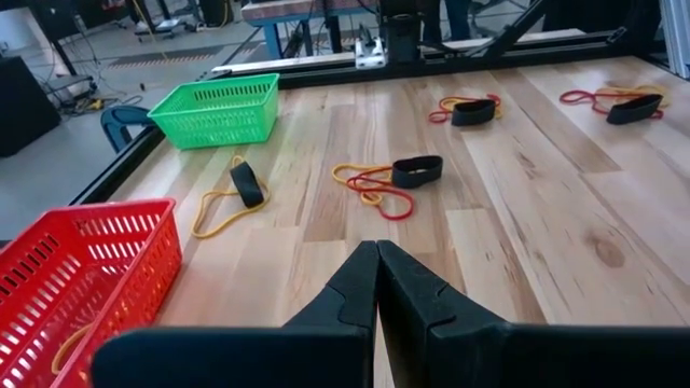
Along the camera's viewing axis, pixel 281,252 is 0.30 m out.
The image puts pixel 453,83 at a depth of 0.54 m.
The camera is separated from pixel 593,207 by 0.30 m.
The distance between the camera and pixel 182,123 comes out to 0.44 m.
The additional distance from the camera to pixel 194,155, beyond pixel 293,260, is 0.17 m.
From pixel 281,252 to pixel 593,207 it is 0.27 m.
